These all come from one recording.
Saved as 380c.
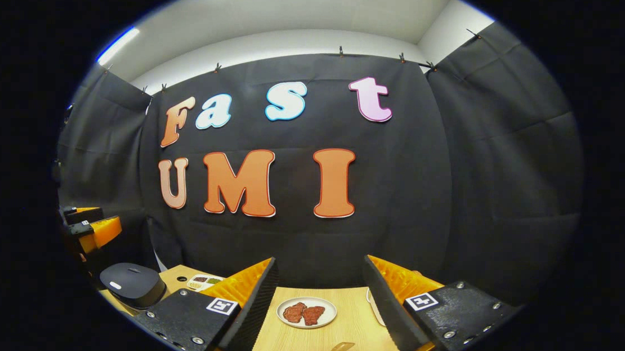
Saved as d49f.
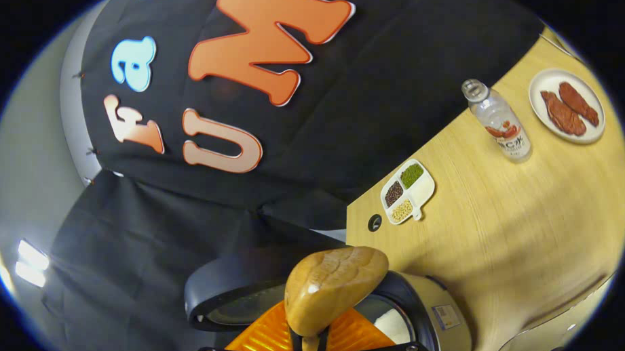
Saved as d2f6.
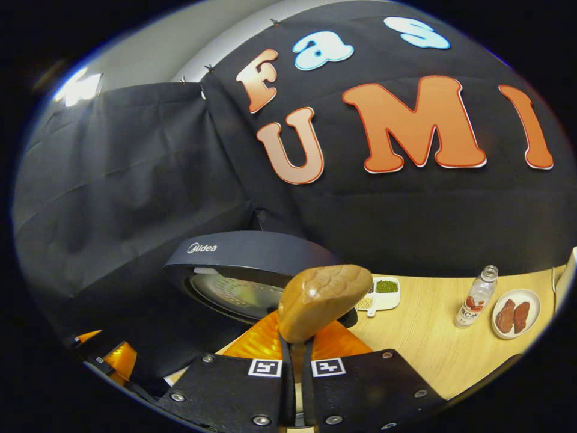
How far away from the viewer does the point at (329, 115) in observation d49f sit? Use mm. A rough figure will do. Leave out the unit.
560
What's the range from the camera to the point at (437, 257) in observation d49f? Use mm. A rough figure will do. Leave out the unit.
358
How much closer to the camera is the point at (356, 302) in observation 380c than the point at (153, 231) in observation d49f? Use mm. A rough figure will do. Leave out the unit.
271
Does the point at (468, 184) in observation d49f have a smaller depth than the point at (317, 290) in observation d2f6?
no
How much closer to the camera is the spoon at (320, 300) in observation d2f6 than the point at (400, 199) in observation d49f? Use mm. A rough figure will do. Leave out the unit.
479
